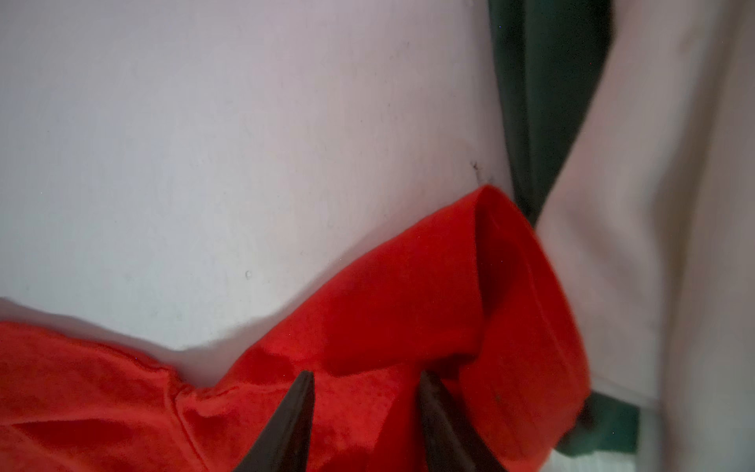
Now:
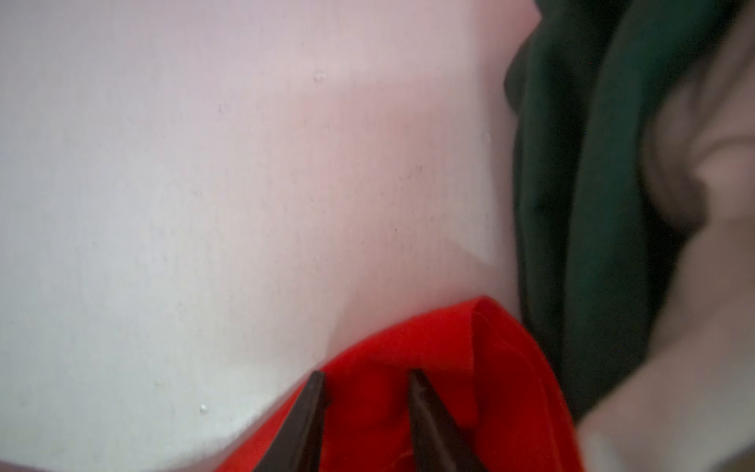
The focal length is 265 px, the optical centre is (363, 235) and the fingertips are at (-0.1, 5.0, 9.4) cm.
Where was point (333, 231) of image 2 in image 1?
[337, 114]
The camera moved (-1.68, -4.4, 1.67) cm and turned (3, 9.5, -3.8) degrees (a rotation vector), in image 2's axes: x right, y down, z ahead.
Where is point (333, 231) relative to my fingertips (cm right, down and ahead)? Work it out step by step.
Match in image 1: (337, 114)
Lens distortion: small, but non-square pixels can throw off triangulation
Depth ≈ 10.1 cm
Right of the camera = (x - centre x) × depth / focal length = (333 - 363) × 10.1 / 265 = -1.1 cm
Down from the camera = (y - centre y) × depth / focal length = (231 - 235) × 10.1 / 265 = -0.2 cm
From the fingertips = (right, down, depth) - fingertips = (-1.1, -0.2, 10.1) - (-0.1, 5.0, 9.4) = (-1.0, -5.2, 0.7) cm
If I closed now, would that point be between the fingertips? no
